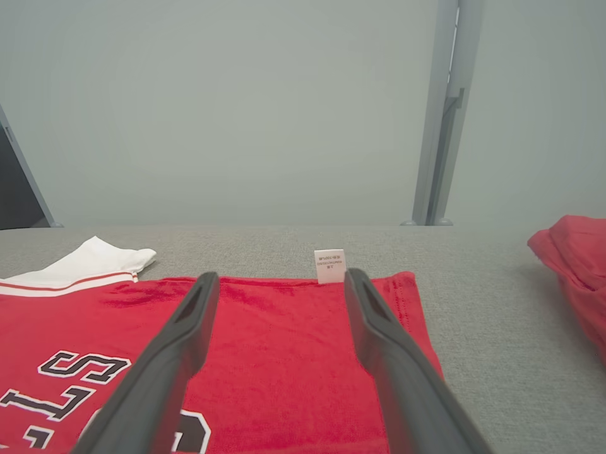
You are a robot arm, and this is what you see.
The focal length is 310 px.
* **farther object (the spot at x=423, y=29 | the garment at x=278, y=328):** the spot at x=423, y=29
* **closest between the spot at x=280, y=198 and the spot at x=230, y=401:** the spot at x=230, y=401
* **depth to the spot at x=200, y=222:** 756 millimetres
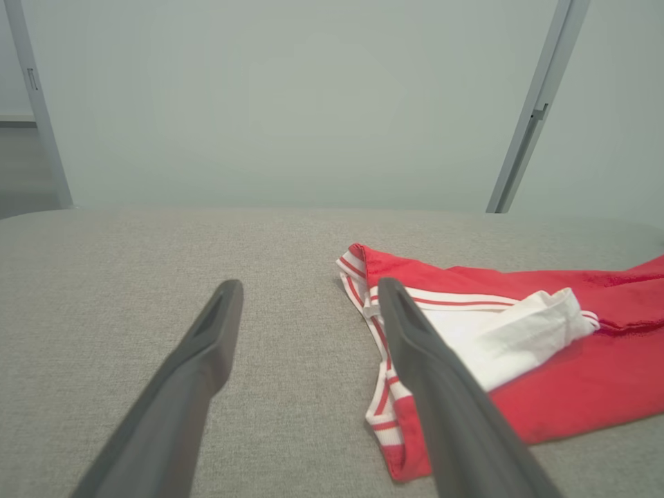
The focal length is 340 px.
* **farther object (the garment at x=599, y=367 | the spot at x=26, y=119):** the spot at x=26, y=119
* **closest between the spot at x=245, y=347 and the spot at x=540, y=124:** the spot at x=245, y=347
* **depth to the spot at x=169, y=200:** 697 millimetres
